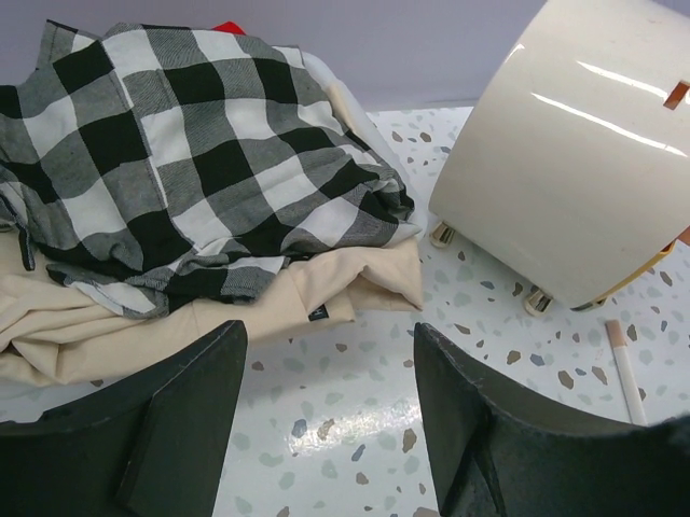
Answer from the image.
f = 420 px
Q1. How far are the checked cloth at (195, 162) and point (341, 31) from each other in cm?
A1. 28.4 centimetres

Q2. Looking at this photo, would you say the checked cloth at (195, 162) is nearer to the camera than point (149, 402)?
A2. nope

Q3. How far is point (658, 172) from me, looking through this camera in cm?
A3. 27.1 centimetres

